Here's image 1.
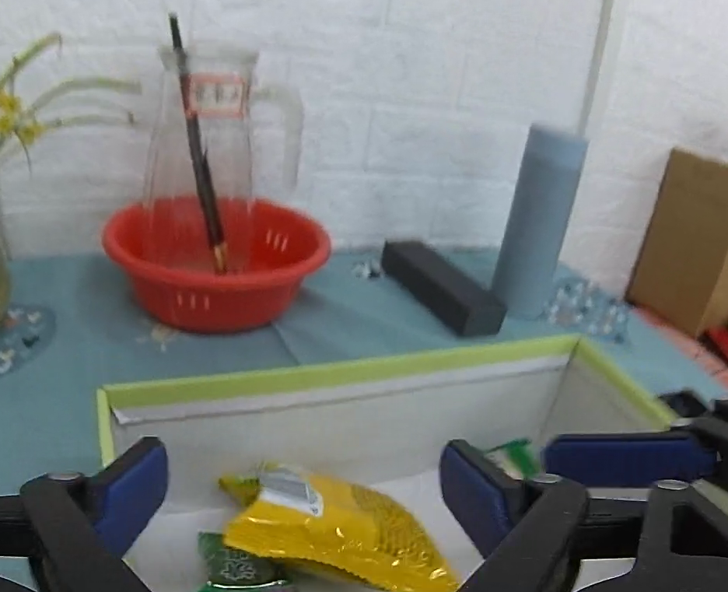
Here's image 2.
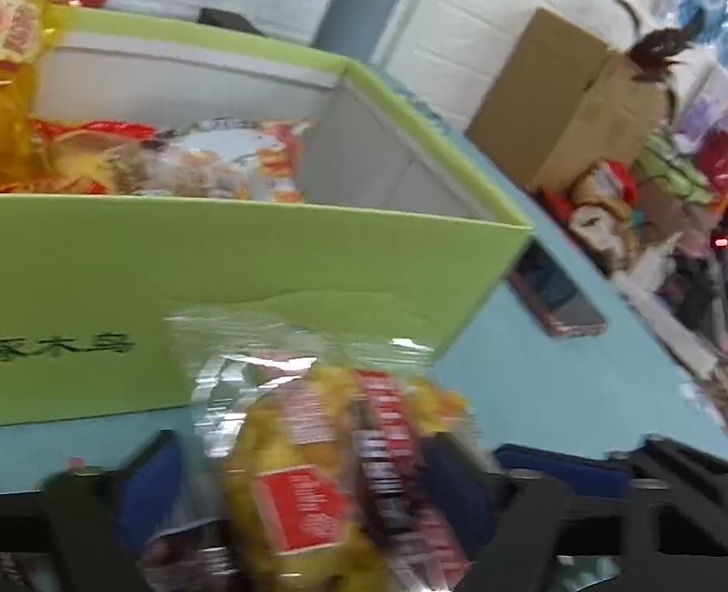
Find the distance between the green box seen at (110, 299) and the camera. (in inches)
5.8 inches
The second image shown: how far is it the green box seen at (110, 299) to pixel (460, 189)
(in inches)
6.4 inches
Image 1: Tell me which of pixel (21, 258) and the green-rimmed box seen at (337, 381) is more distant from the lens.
Pixel (21, 258)
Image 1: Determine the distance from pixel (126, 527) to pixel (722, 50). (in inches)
39.4 inches
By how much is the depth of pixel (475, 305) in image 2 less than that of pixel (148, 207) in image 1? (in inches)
7.9 inches
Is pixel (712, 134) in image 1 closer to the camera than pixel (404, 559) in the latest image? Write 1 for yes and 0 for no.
0
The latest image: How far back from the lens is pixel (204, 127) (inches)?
8.9 inches
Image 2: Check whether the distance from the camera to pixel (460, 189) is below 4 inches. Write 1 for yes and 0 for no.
0
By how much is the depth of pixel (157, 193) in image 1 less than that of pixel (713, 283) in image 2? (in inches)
9.0 inches
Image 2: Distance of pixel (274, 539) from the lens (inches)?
4.7 inches
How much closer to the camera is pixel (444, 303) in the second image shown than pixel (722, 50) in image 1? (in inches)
19.9 inches
